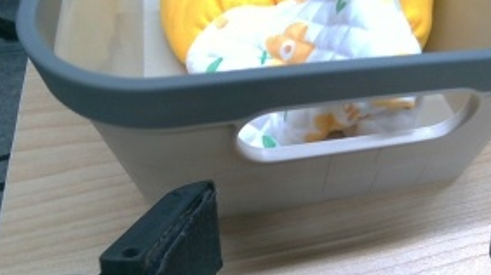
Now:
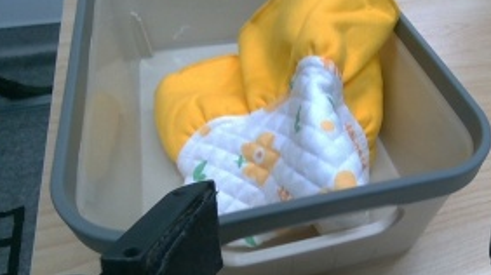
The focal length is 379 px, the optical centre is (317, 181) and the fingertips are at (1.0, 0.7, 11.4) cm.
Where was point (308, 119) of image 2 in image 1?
out of view
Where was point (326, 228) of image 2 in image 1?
[369, 131]
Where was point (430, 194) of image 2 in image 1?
out of view
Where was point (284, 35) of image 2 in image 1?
out of view
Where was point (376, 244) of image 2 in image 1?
[428, 159]
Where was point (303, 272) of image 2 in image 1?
[336, 190]
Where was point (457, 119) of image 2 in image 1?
out of view
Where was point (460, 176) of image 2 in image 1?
out of view
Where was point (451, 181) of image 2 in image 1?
out of view
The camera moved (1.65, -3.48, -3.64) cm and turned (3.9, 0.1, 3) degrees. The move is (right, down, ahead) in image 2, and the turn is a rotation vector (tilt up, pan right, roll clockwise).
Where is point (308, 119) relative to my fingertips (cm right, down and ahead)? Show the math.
Same point in image 1: out of view, so can't triangulate
Depth ≈ 18.7 cm
Right of the camera = (x - centre x) × depth / focal length = (308 - 317) × 18.7 / 379 = -0.4 cm
Down from the camera = (y - centre y) × depth / focal length = (119 - 181) × 18.7 / 379 = -3.1 cm
Offset = (right, down, depth) - fingertips = (-0.4, -3.1, 18.7) - (1.0, 0.7, 11.4) = (-1.4, -3.8, 7.3) cm
Between the fingers? no
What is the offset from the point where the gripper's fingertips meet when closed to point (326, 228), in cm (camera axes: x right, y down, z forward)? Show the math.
Same point in image 1: (369, 131)
Lens distortion: small
Corrected for the turn = (369, 131) rotated by (-3.9, -0.1, -3) degrees = (366, 154)
Disparity in y = 154 - 228 = -74 px
Pixels from centre = 154 - 181 = -27 px
Depth = (focal length × move down - pixels from centre × move ahead) / disparity = (379 × (-3.48) - (-27) × (-3.64)) / (-74) = (-1318.92 - 98.28) / (-74) = -1417.2 / (-74) = 19.2 cm
Right of the camera = (x - centre x) × depth / focal length = (326 - 317) × 19.2 / 379 = 0.5 cm
Down from the camera = (y - centre y) × depth / focal length = (228 - 181) × 19.2 / 379 = 2.4 cm
Offset = (right, down, depth) - fingertips = (0.5, 2.4, 19.2) - (1.0, 0.7, 11.4) = (-0.5, 1.7, 7.8) cm
Between the fingers? no
